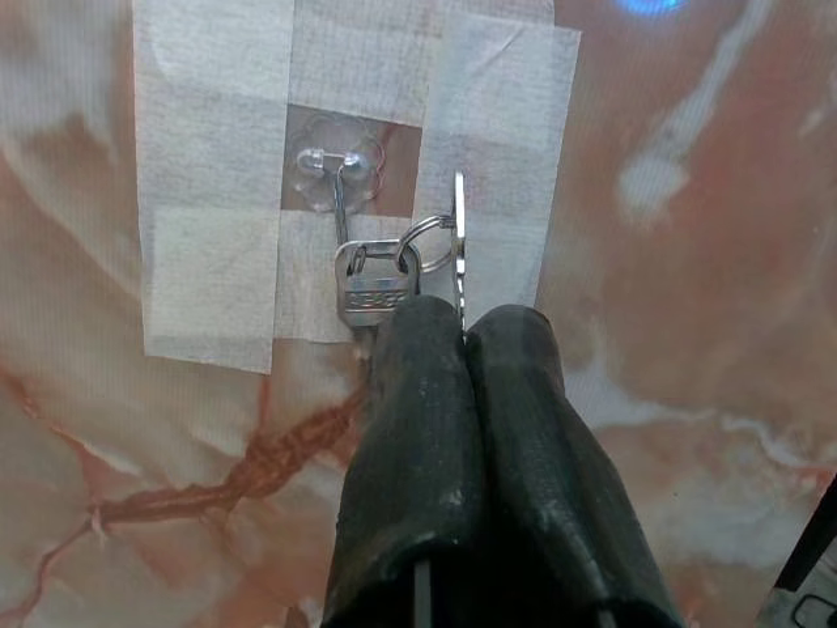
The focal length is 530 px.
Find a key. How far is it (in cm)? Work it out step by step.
Location: (370, 295)
Opposite edges: (338, 285), (419, 282)
Size in pixels = sqrt((419 - 338)^2 + (285 - 282)^2) = 81 px
True size ≈ 1.9 cm
Depth = focal length * true size / size in pixels = 530 * 1.9 / 81 = 12.4 cm
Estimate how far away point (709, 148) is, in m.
0.12
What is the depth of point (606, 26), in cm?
10.8
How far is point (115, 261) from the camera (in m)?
0.12
